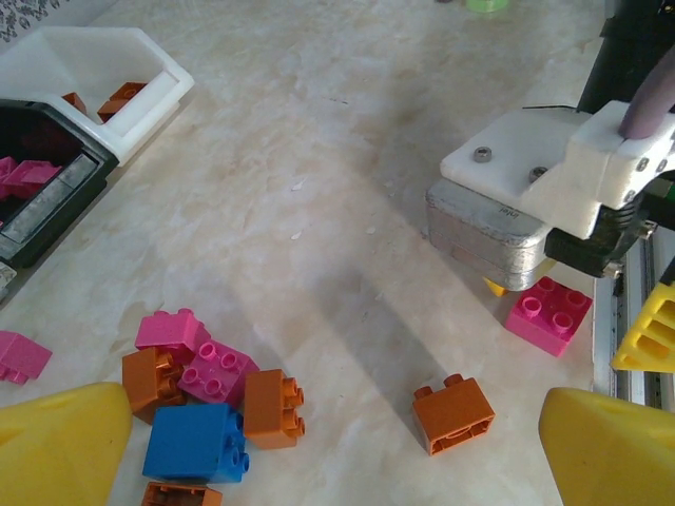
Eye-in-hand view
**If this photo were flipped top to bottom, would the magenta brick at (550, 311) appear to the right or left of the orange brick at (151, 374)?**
Right

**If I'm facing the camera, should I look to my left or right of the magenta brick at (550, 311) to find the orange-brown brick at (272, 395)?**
Right

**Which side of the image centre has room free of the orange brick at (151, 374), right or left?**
Right

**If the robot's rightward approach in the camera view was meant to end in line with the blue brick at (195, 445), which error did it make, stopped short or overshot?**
Overshot

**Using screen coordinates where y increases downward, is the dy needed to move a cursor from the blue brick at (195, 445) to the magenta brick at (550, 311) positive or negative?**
Negative

